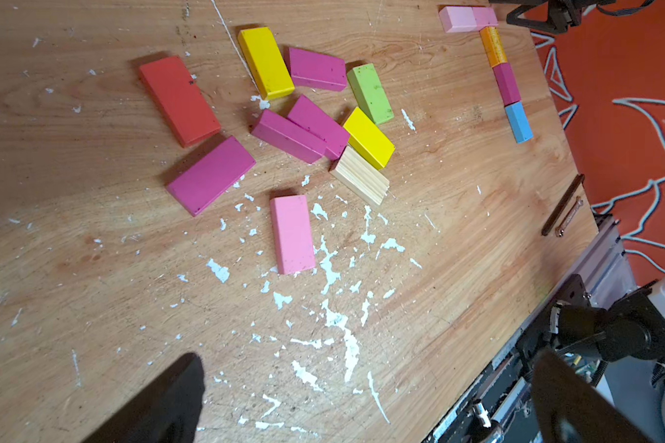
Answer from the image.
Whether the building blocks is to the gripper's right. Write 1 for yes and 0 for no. 0
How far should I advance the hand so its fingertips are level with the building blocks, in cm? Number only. 20.1
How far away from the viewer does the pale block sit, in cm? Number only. 32.2
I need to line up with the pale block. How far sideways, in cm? 0.6 left
